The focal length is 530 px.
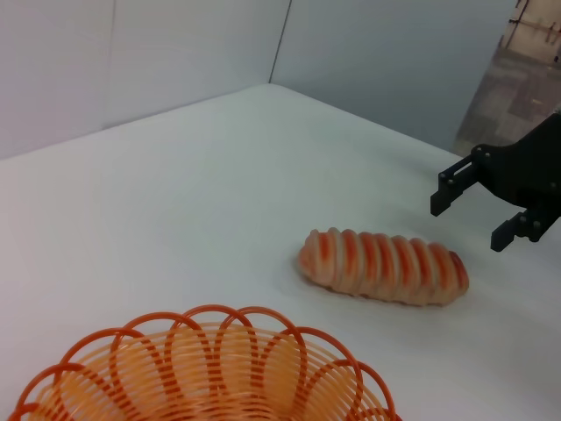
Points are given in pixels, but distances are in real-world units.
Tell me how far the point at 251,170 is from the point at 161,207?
138 mm

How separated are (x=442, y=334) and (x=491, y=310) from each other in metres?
0.073

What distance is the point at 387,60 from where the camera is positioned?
865 mm

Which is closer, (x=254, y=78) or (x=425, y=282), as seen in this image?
(x=425, y=282)

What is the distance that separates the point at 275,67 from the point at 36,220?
0.582 meters

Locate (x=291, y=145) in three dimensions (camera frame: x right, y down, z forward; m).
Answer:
(0.021, -0.085, 0.665)

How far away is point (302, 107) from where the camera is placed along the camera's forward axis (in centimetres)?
80.9

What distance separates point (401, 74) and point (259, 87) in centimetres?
23.4

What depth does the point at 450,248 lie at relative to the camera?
0.533 metres

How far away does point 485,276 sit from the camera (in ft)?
1.652

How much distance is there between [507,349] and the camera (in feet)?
1.360

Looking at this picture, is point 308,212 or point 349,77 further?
point 349,77

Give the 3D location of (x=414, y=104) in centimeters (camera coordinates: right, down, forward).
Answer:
(23.1, -17.9, 88.7)

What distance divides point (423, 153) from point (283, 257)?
398 millimetres

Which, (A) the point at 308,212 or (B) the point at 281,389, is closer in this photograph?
(B) the point at 281,389

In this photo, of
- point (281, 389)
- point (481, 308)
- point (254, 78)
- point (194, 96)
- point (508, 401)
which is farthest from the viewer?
point (254, 78)

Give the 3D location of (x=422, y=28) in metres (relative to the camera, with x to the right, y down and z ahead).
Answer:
(0.230, -0.287, 0.836)

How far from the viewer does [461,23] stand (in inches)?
32.46

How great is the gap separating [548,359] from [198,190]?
326 millimetres

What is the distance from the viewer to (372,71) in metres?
0.876

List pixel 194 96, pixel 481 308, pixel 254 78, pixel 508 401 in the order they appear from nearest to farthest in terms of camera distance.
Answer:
pixel 508 401 → pixel 481 308 → pixel 194 96 → pixel 254 78

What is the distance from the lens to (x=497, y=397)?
365 millimetres

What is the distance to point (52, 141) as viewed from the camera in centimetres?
51.0
